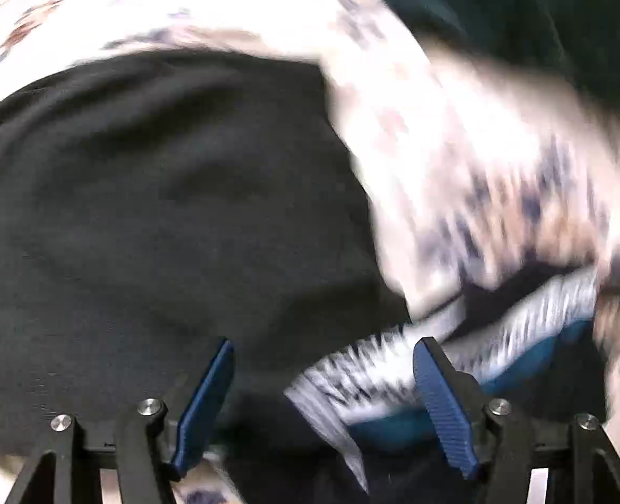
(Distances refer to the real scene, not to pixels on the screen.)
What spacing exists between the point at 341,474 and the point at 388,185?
16.5 centimetres

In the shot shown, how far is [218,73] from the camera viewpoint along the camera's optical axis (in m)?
0.185

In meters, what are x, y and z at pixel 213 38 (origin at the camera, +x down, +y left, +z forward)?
(-0.182, 0.084, 0.224)

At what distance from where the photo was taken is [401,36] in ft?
0.761

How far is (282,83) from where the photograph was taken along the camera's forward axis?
19.6 cm

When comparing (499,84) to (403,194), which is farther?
(499,84)

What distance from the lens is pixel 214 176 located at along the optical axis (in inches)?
6.63

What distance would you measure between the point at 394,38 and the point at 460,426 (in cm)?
28.4

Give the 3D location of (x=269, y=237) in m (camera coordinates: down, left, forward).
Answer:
(-0.007, 0.021, 0.162)

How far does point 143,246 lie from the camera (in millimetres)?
153

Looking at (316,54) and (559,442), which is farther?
(316,54)

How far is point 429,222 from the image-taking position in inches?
7.05

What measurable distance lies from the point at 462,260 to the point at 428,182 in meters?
0.052

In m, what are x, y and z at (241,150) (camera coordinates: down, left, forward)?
(-0.058, 0.040, 0.175)

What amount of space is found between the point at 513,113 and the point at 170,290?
279 millimetres

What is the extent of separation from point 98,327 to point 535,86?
381 mm

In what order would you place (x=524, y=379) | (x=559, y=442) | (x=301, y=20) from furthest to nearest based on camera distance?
(x=301, y=20), (x=524, y=379), (x=559, y=442)

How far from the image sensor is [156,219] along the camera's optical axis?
158 millimetres

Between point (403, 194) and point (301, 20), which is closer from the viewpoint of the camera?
point (403, 194)

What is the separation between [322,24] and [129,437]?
0.991ft

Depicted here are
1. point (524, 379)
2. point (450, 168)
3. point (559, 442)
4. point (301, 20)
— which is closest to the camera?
point (559, 442)

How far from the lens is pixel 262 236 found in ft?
0.532

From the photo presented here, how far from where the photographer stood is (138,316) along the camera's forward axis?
0.464 feet
